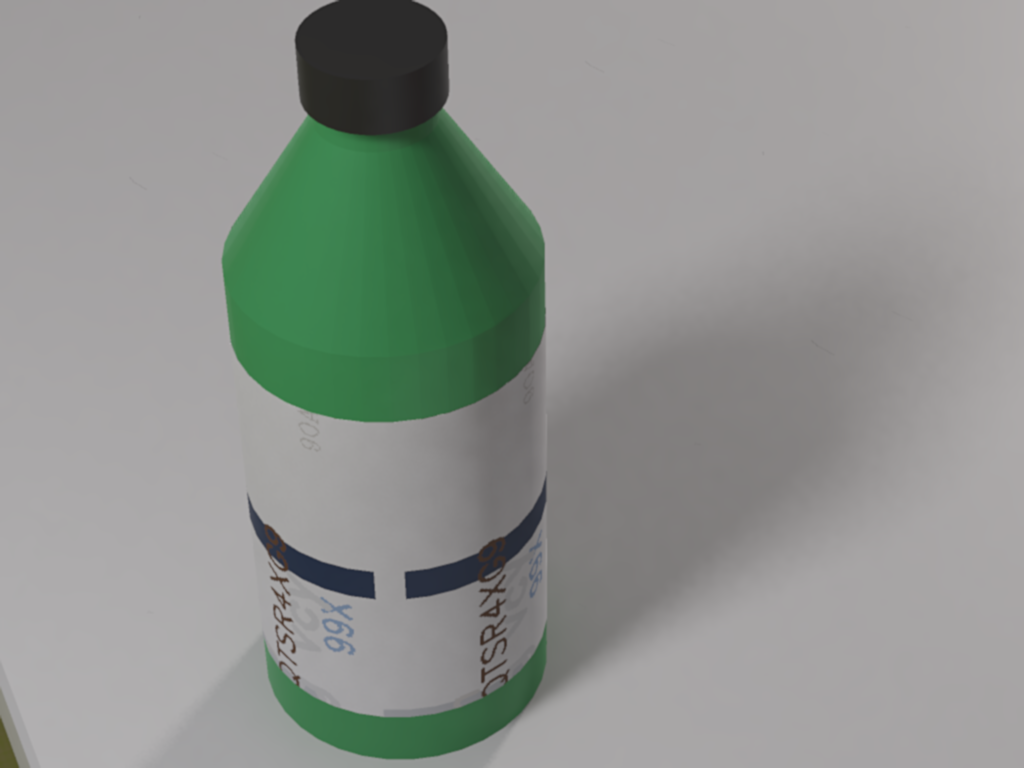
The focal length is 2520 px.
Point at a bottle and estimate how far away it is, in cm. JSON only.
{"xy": [391, 401], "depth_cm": 51.2}
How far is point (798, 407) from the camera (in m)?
0.675
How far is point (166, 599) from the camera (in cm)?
62.5
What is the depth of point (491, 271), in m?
0.510
